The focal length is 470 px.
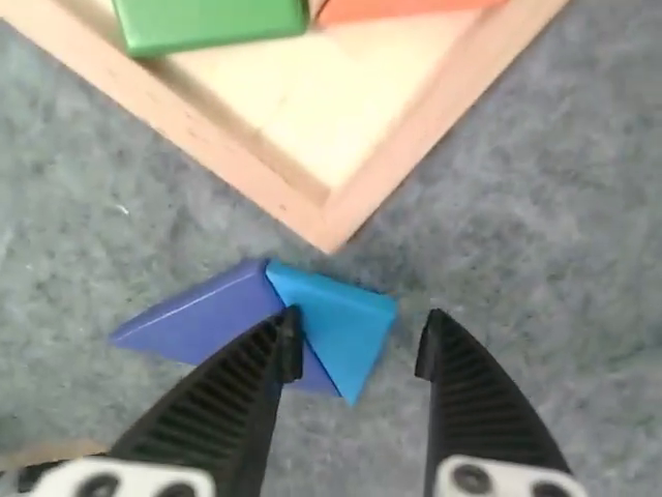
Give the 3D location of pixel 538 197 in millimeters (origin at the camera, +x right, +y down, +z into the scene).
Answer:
(52, -11, 116)

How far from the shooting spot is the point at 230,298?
121 mm

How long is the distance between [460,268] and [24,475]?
0.163 metres

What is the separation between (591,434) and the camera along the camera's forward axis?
150 mm

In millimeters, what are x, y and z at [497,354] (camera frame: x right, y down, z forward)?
(50, 32, 137)

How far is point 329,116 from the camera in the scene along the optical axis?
4.16 inches

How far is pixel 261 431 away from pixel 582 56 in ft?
0.342

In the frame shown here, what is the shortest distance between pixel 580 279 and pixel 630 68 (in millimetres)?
53

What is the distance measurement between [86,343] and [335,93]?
102 millimetres

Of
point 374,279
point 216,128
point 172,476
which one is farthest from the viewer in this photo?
point 374,279

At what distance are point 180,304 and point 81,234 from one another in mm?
31

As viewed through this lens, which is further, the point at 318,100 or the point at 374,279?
the point at 374,279

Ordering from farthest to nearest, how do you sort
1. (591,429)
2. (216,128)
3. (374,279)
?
(591,429) → (374,279) → (216,128)

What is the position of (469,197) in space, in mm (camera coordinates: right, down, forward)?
(36, -11, 117)

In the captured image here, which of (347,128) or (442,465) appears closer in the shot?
(442,465)

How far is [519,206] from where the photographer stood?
117 mm

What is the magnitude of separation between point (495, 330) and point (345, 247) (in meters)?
0.050

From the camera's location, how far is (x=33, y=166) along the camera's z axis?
0.115 meters

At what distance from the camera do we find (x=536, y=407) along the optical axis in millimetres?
145

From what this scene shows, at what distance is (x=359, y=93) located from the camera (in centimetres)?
10.4

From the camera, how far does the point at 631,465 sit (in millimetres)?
155

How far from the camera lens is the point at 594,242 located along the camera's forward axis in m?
0.121

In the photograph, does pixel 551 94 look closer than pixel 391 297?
Yes
